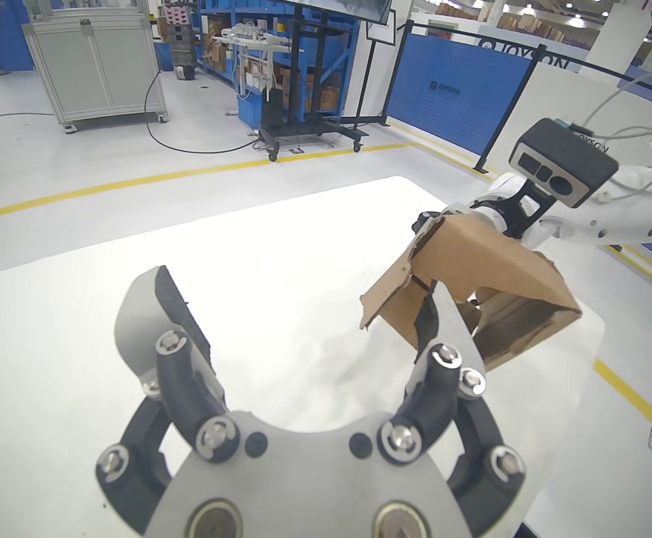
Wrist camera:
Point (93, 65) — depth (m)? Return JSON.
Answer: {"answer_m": 1.928}
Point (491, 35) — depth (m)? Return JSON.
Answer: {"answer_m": 2.265}
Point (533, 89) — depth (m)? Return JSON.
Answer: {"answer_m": 2.072}
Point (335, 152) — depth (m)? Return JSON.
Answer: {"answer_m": 2.427}
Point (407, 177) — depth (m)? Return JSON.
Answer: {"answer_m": 2.239}
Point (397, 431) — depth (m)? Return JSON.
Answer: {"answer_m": 0.061}
